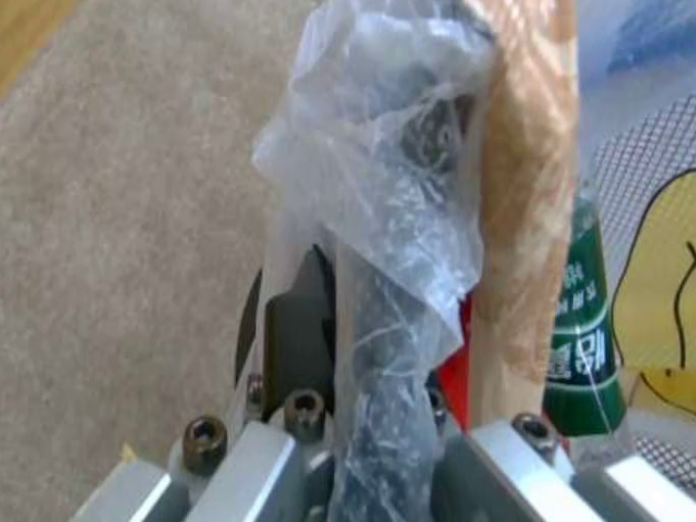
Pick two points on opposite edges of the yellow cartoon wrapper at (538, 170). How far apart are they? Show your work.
Actual span ≈ 1.8 cm
Endpoints: (482, 171), (576, 170)
Span in pixels = √((576 - 482)² + (171 - 170)²) = 94 px
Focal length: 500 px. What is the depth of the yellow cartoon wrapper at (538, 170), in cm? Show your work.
Depth = focal length · actual span / span in pixels = 500 · 1.8 / 94 = 9.6 cm
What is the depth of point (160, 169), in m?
0.563
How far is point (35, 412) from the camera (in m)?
0.429
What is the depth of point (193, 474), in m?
0.100
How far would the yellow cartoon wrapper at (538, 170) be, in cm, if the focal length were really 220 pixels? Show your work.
Depth = focal length · actual span / span in pixels = 220 · 1.8 / 94 = 4.2 cm
